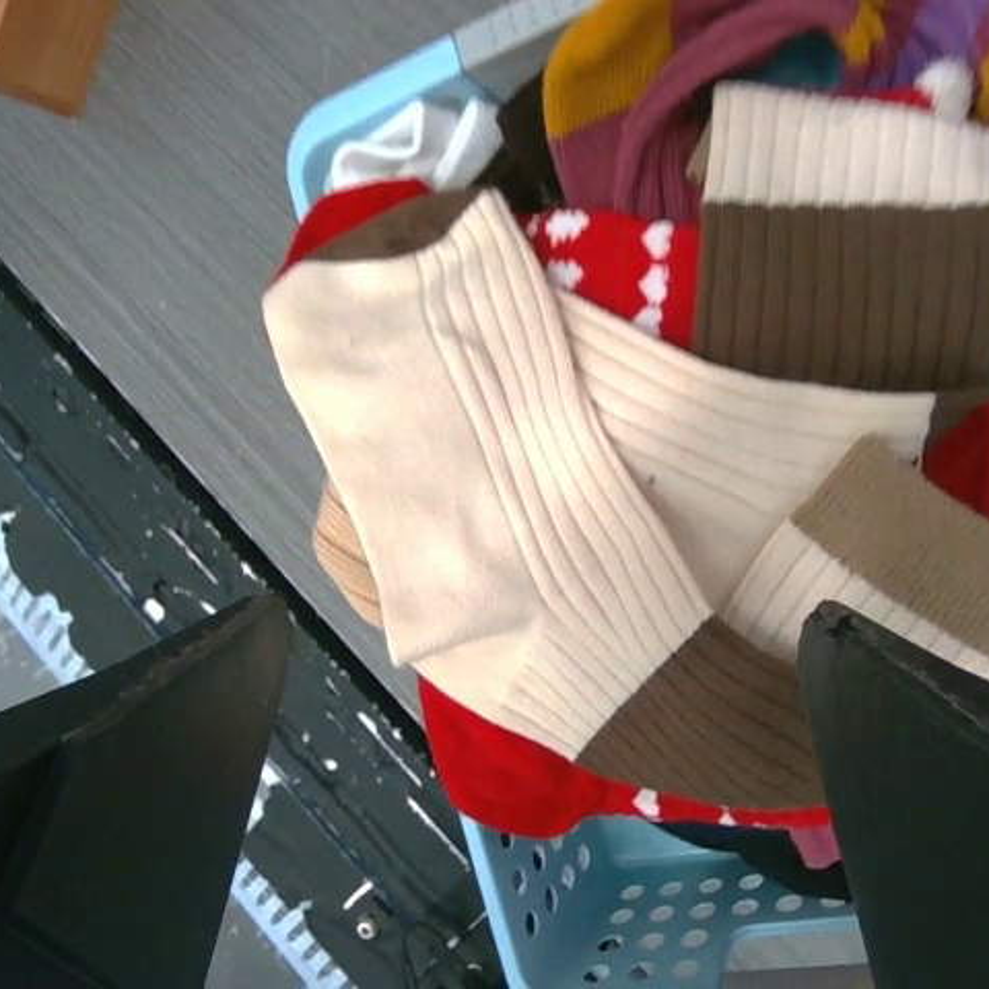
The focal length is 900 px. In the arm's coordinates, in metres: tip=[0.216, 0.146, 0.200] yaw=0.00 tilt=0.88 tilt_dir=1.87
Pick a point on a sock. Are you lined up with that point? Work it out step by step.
Sock: at (549, 619)
Spot straight below the gripper: (641, 564)
Offset right in the image ≈ -0.026 m
Offset up in the image ≈ -0.015 m
Image right, in the arm's axes = (cos(yaw), sin(yaw)) = (cos(0.00), sin(0.00)) = (1.000, 0.000)
Image up, in the arm's axes = (-sin(yaw), cos(yaw)) = (0.000, 1.000)
Move = offset right × image right + offset up × image up = -0.026 × (1.000, 0.000) + (-0.015) × (0.000, 1.000) = (-0.026, -0.015) m
Goal = tip + move = (0.216, 0.146) + (-0.026, -0.015) = (0.190, 0.131) m
Length of the move = √((-0.026)² + (-0.015)²) = 0.030 m
Lined up (within 0.02 m)? 0.030 ≥ 0.02, so no
